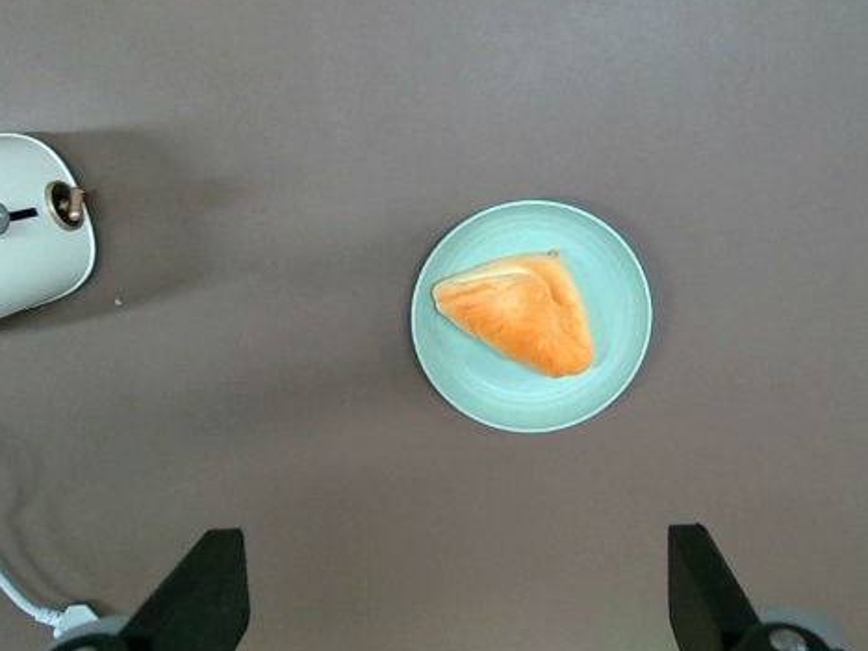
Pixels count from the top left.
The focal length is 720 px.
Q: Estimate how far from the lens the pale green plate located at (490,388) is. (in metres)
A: Estimated at 0.618 metres.
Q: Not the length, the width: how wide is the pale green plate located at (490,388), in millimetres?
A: It's about 199 millimetres across.
